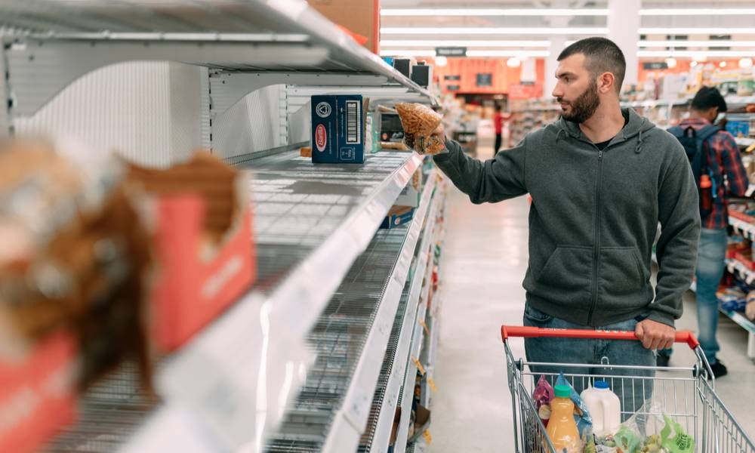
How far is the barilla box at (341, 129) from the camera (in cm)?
249.6
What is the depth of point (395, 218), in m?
3.12
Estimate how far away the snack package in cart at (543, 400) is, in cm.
197.9
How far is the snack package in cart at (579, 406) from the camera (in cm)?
195.1
